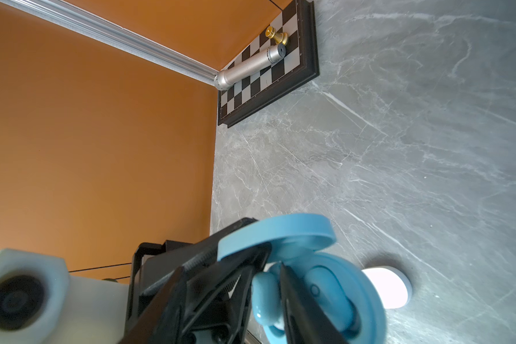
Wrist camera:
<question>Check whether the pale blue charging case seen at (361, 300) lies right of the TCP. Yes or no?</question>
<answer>yes</answer>
